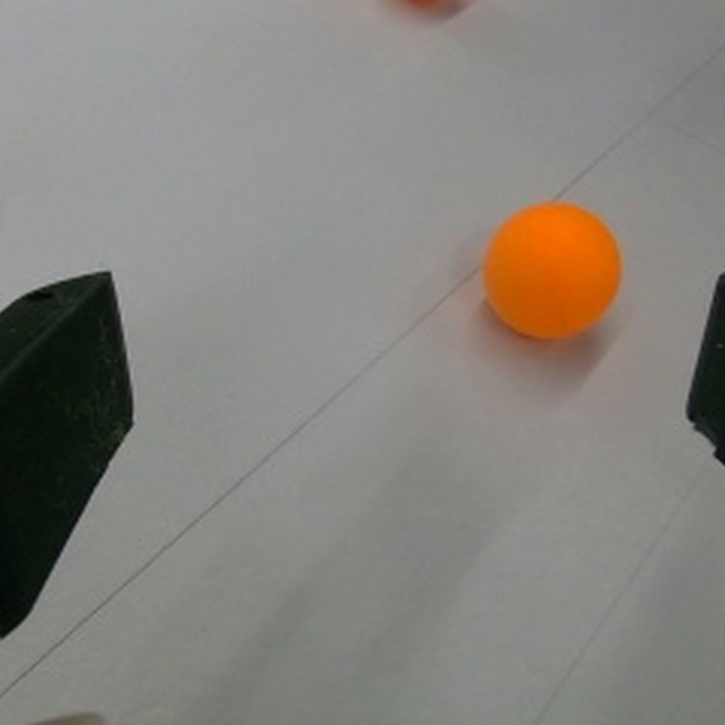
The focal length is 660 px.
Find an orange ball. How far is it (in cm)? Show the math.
Location: (554, 261)
Edges: (484, 270), (620, 270)
Span in the image = 620 - 484 = 136 px
Physical span ≈ 3.8 cm
Depth = focal length × physical span / span in the image = 660 × 3.8 / 136 = 18.4 cm
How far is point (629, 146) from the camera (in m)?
0.27
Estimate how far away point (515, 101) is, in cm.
27.9
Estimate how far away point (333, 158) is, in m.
0.25
